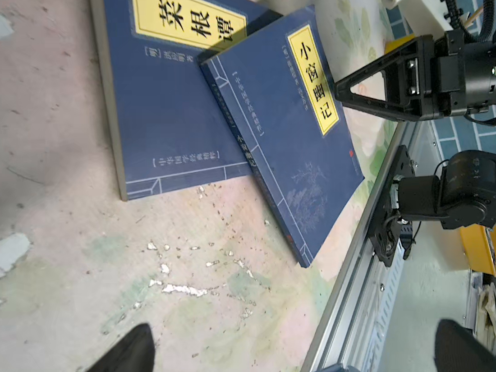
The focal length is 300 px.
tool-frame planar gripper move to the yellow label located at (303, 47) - 1.3cm to the right, 4.7cm up.
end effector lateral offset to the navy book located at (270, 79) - 1.6cm to the left.
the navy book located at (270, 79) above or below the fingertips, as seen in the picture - Above.
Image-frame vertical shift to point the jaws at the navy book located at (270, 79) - Up.
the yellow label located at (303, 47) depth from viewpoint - 28.9cm.
